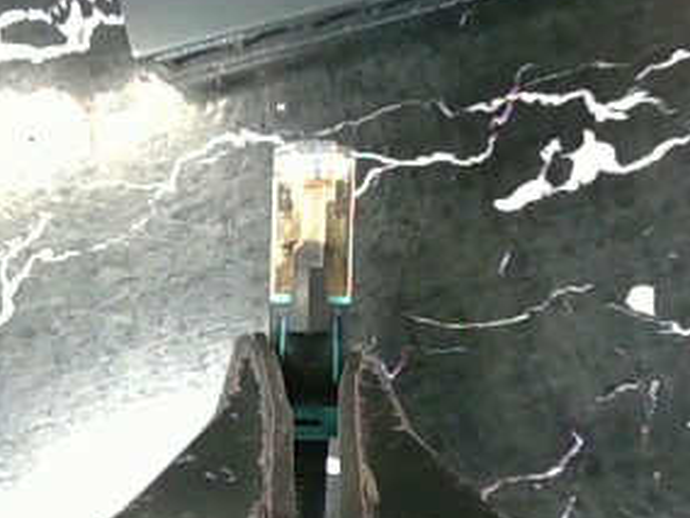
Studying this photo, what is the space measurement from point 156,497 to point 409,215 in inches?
4.81

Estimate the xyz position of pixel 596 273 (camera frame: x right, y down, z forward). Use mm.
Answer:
(52, 3, 200)

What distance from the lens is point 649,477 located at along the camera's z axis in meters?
0.199

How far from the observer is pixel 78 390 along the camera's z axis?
0.206 m

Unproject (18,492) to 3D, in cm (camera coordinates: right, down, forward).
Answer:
(-7.1, 5.1, 20.7)

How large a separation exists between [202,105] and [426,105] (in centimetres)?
4.8

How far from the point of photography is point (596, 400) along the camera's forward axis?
7.86 inches

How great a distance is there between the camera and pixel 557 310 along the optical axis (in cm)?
20.0

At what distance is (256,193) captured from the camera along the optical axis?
20.3cm

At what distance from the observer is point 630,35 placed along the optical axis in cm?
19.9

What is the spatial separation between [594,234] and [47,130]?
119 millimetres

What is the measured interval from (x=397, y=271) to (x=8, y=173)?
0.286 feet

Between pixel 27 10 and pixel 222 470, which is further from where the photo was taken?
pixel 27 10

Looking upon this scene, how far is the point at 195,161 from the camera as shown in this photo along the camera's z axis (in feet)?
0.670

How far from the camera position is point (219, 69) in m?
0.203

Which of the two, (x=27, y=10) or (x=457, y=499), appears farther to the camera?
(x=27, y=10)

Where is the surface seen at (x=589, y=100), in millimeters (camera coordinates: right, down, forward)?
(51, -33, 200)

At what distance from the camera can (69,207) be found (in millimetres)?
206

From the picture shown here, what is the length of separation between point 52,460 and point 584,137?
0.133m

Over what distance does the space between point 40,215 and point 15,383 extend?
0.037 meters
